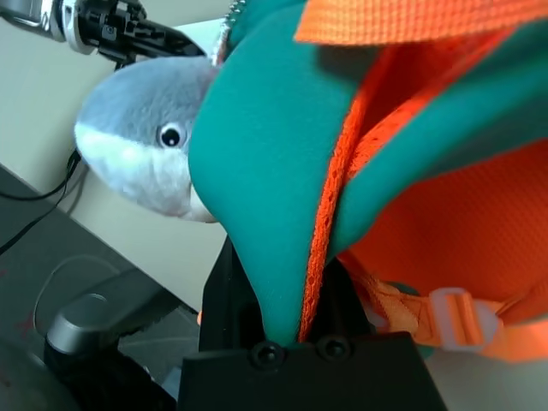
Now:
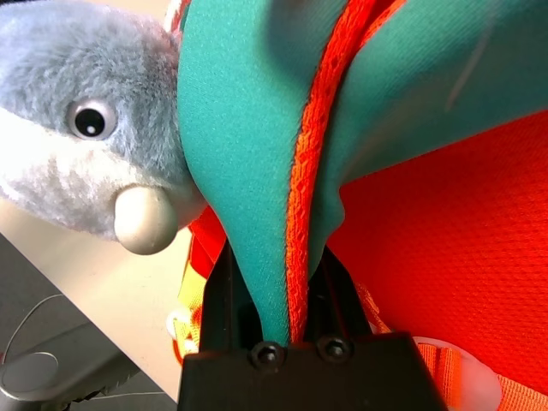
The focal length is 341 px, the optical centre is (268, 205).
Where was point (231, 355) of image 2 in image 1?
on the gripper
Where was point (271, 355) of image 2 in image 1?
on the gripper
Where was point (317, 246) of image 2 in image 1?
on the gripper
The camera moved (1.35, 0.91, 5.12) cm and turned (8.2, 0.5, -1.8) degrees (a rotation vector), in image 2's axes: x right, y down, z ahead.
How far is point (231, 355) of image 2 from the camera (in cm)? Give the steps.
Match in image 1: it moves with the camera, so can't triangulate
Depth ~ 7.1 cm
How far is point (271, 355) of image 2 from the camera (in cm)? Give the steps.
Match in image 1: it moves with the camera, so can't triangulate
Depth ~ 7.0 cm
